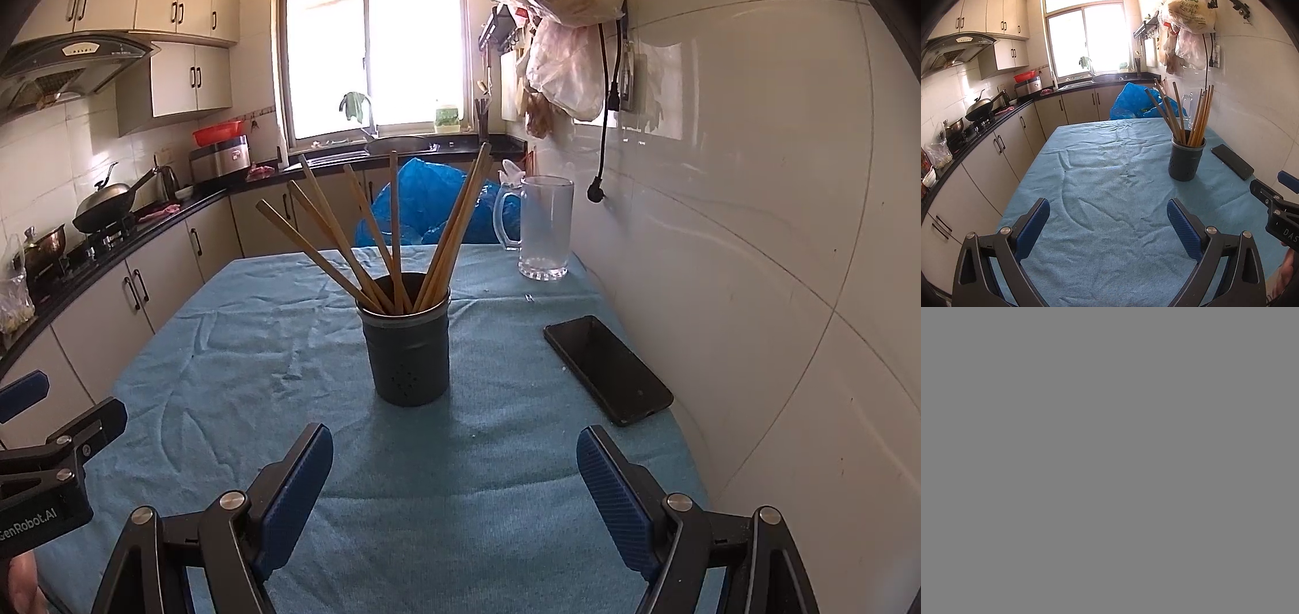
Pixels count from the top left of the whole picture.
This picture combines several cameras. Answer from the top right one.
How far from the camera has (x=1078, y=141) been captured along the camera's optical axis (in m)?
0.524

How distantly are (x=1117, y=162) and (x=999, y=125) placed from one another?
1.055m

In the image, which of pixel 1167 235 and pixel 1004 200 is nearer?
pixel 1167 235

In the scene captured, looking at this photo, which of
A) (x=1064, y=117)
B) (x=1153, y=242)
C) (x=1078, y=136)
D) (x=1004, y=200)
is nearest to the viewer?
(x=1153, y=242)

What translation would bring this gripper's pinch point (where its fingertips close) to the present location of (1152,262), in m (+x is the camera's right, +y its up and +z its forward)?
(0.070, -0.131, 0.050)

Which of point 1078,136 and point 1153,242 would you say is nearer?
point 1153,242

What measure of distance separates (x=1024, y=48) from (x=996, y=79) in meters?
0.611

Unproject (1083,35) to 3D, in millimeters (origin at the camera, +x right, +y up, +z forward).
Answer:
(-362, 1728, 1491)

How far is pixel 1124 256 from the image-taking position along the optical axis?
0.196m

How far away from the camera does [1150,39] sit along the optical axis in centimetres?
116.0

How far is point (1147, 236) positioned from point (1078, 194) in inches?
6.92

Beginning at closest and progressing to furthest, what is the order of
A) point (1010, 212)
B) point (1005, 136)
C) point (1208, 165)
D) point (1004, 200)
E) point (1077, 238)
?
point (1077, 238)
point (1010, 212)
point (1208, 165)
point (1004, 200)
point (1005, 136)

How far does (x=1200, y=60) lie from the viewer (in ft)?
1.699

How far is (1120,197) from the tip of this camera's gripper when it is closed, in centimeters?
18.1

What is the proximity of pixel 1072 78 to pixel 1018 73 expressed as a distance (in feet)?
2.911

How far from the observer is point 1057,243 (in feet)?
0.726

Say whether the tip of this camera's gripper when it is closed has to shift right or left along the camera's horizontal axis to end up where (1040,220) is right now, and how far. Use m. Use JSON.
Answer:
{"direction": "left", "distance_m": 0.049}

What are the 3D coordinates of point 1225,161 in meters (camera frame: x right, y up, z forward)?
(0.354, -0.012, 0.335)

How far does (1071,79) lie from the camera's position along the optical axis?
180.7cm

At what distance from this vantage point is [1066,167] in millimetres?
406

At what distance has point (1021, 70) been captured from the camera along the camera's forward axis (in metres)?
1.610

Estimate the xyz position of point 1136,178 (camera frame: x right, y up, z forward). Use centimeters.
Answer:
(6.7, -4.8, 34.5)

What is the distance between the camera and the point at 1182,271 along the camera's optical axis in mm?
154

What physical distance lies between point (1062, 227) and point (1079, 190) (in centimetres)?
10.0

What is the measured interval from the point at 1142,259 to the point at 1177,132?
25.7cm

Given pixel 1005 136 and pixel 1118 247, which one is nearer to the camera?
pixel 1118 247

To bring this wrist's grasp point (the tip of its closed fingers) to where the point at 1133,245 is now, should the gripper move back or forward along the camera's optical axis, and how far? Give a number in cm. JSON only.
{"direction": "forward", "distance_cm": 8.1}
